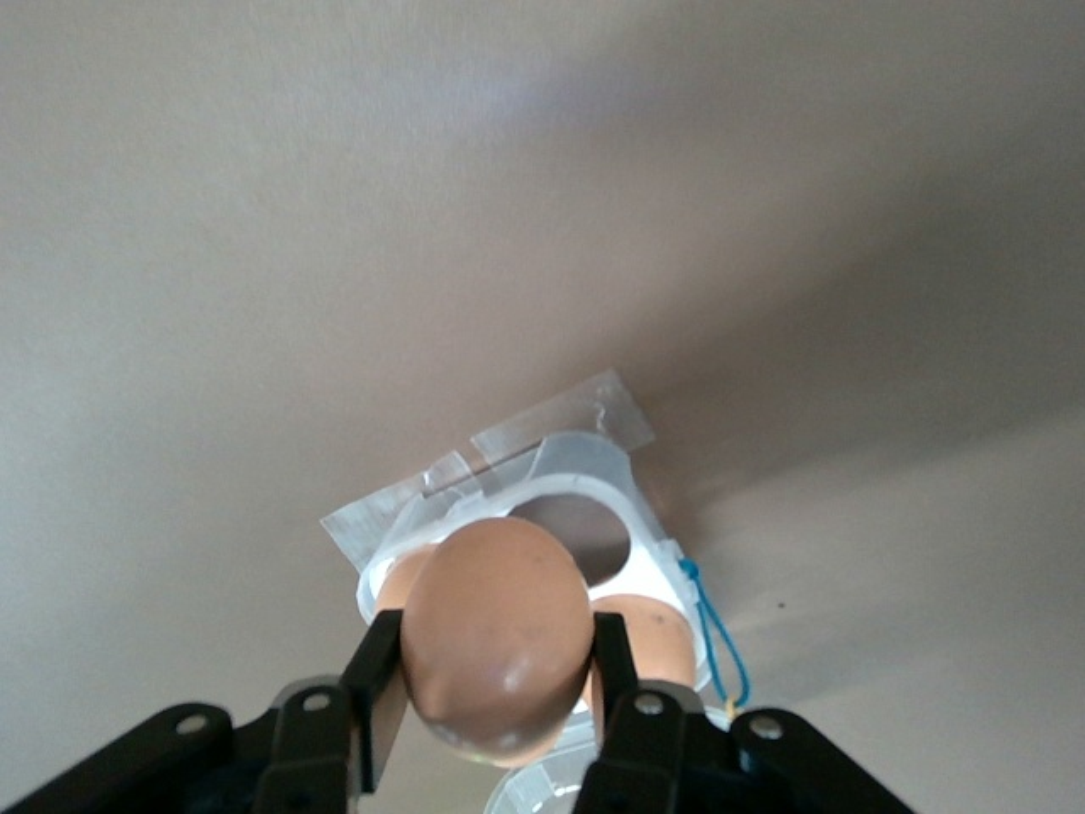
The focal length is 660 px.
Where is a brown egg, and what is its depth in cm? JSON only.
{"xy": [499, 628], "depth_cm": 13.2}
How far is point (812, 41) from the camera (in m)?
0.170
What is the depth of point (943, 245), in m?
0.189
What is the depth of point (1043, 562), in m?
0.234
